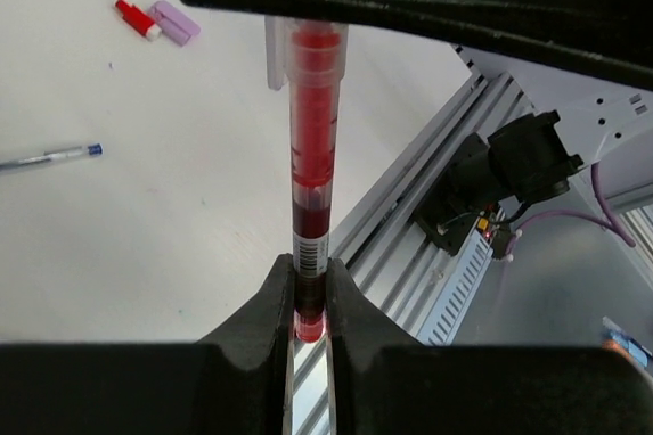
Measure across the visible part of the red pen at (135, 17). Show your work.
Real span: about 4.3 cm
Endpoints: (116, 2), (157, 35)
Span in the image = sqrt((157 - 116)^2 + (35 - 2)^2) = 53 px
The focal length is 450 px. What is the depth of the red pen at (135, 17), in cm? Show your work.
Distance = focal length * real span / span in the image = 450 * 4.3 / 53 = 36.5 cm
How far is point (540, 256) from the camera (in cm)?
61.1
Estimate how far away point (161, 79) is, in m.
0.380
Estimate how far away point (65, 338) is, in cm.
27.9
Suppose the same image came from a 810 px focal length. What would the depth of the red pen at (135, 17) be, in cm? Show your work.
Distance = focal length * real span / span in the image = 810 * 4.3 / 53 = 65.7 cm
